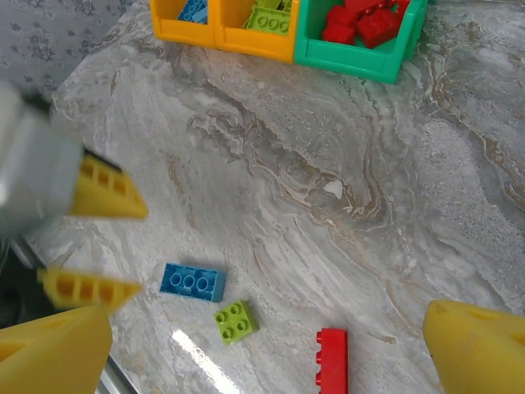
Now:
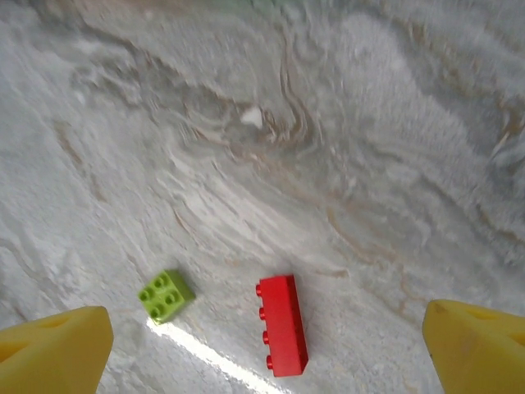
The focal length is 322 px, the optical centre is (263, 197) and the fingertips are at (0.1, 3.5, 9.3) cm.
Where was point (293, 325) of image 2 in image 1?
[344, 375]
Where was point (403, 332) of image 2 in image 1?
out of view
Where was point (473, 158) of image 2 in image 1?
out of view
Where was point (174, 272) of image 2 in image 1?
[245, 303]
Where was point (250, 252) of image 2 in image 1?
[313, 302]
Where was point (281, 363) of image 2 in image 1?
out of view
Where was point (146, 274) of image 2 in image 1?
[220, 299]
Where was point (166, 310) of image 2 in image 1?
[235, 334]
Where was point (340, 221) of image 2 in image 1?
[396, 293]
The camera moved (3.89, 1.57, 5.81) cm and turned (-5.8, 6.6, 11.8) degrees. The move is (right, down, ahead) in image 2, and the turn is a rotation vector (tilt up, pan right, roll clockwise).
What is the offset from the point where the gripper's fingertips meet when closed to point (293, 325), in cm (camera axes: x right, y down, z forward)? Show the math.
Same point in image 1: (344, 375)
Lens distortion: small
With the camera's turn undone = (344, 375) rotated by (5.8, -6.6, -11.8) degrees = (332, 316)
Disparity in x = 332 - 293 = 39 px
Pixels from centre = 332 - 263 = 69 px
Depth = (focal length * move right - pixels from centre * move ahead) / disparity = (322 * 3.89 - 69 * 5.81) / 39 = (1252.58 - 400.89) / 39 = 851.69 / 39 = 21.8 cm
Right of the camera: about 2.1 cm
Down from the camera: about 8.8 cm
Offset = (right, down, depth) - fingertips = (2.1, 8.8, 21.8) - (0.1, 3.5, 9.3) = (2.0, 5.3, 12.5) cm
Between the fingers? no
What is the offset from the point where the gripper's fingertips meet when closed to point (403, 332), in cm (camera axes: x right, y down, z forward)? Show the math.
Same point in image 1: out of view, so can't triangulate
Depth: about 22.1 cm
Right of the camera: about 9.7 cm
Down from the camera: about 9.4 cm
Offset = (right, down, depth) - fingertips = (9.7, 9.4, 22.1) - (0.1, 3.5, 9.3) = (9.6, 5.9, 12.8) cm
Between the fingers? no
